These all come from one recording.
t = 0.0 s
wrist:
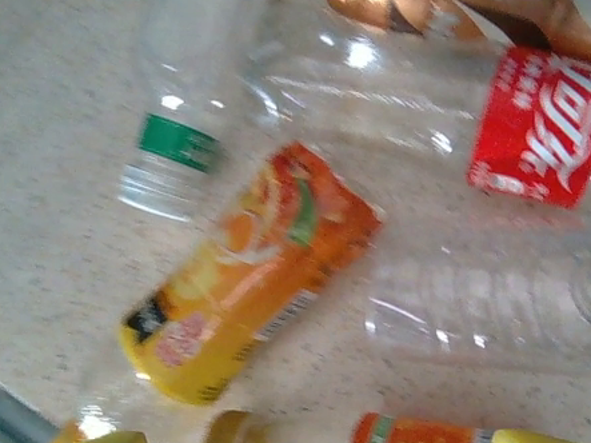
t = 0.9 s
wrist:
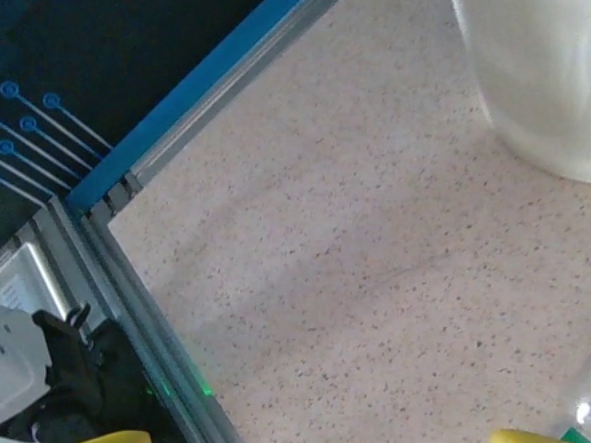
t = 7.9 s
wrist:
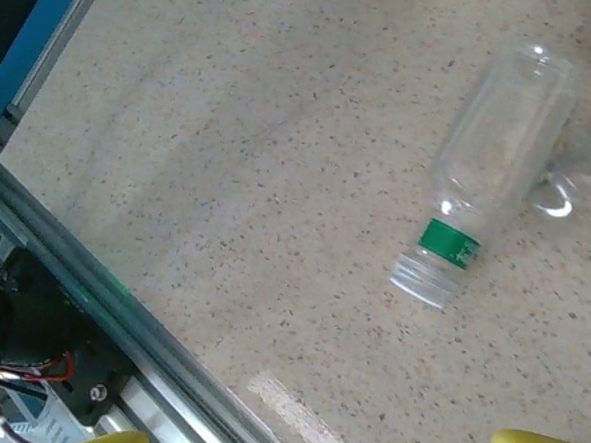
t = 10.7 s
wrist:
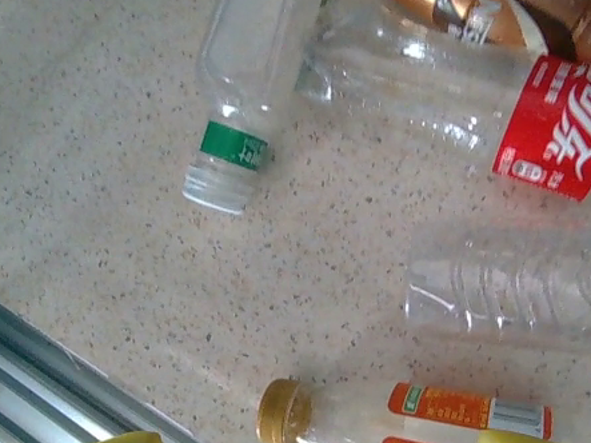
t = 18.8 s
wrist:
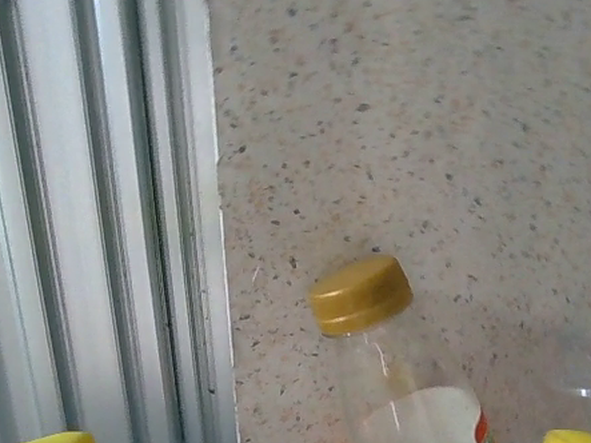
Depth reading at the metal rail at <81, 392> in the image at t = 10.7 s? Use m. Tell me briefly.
Looks like 0.370 m.
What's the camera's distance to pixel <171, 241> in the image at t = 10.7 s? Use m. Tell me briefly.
0.359 m, roughly.
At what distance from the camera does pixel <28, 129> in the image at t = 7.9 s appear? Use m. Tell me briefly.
0.579 m from the camera.
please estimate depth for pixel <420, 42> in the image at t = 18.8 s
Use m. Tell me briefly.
Its depth is about 0.222 m.
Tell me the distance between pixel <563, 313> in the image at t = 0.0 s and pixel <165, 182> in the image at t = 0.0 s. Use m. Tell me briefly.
Estimated: 0.192 m.
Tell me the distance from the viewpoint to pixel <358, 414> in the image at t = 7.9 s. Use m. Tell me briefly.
Roughly 0.349 m.
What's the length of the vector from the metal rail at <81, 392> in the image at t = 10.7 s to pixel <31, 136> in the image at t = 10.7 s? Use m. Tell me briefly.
approx 0.198 m
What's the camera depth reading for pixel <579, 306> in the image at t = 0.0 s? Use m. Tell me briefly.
Somewhere near 0.182 m.
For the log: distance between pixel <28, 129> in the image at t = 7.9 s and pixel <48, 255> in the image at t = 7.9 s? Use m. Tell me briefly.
Best guess: 0.153 m.
